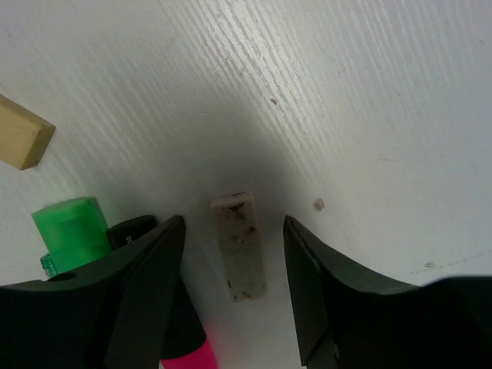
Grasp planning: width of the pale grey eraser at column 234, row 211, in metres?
0.019 metres
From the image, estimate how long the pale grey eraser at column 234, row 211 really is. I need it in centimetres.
5.4 centimetres
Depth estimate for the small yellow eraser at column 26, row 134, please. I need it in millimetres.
124 millimetres
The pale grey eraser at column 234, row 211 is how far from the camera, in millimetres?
139 millimetres
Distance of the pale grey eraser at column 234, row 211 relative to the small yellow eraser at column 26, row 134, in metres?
0.094 metres
